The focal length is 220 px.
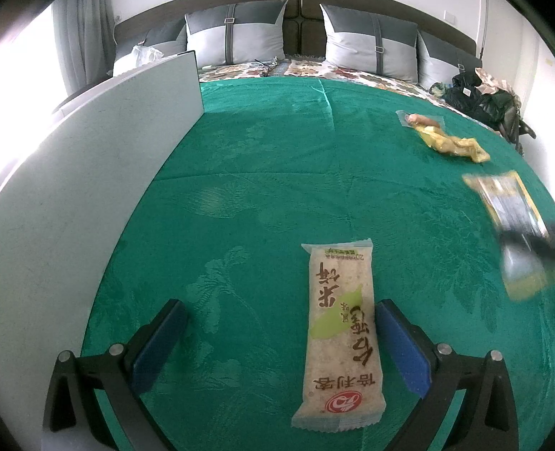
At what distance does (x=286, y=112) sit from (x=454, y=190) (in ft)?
0.74

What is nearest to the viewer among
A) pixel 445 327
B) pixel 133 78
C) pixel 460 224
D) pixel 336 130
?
pixel 445 327

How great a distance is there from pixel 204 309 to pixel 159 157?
0.16 m

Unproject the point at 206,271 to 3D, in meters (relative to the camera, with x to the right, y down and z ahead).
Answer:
(-0.041, 0.026, 0.122)

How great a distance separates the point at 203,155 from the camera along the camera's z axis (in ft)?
0.65

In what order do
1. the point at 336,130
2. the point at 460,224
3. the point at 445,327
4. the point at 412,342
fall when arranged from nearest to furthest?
the point at 412,342 < the point at 445,327 < the point at 460,224 < the point at 336,130

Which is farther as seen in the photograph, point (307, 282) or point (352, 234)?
point (352, 234)

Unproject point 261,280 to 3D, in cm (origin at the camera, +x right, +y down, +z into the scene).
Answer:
(-0.9, 3.0, 11.8)

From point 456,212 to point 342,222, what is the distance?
0.12 meters

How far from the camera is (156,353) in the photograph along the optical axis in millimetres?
70

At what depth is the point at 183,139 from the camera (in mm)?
224

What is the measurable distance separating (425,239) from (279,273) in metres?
0.11

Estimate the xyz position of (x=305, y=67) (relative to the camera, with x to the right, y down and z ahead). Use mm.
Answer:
(127, -730, 820)

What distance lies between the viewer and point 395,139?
9.02 inches

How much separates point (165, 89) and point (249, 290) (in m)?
0.20

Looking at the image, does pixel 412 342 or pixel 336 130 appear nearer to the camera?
pixel 412 342

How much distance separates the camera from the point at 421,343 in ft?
0.21

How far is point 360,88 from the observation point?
37.6 centimetres

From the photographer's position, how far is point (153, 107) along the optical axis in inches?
6.23

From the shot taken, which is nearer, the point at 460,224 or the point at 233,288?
the point at 233,288

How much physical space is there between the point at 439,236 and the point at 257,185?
14.8 cm

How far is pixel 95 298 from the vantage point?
10.5 cm

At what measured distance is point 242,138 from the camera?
0.22 metres
